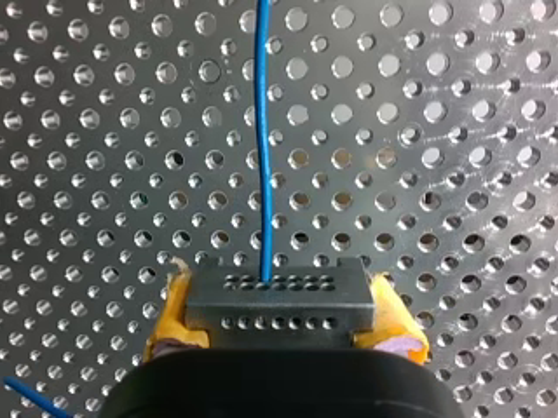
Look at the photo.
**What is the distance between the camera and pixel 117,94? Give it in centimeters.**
24.8

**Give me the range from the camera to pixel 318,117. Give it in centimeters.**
23.9

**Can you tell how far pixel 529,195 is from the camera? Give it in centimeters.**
23.8

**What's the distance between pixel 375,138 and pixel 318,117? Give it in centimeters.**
2.8

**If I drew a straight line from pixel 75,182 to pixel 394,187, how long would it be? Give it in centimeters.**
15.7

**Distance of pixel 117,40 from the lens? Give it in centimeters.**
24.1

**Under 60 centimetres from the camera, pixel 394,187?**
yep

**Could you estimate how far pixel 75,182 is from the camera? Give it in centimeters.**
26.3

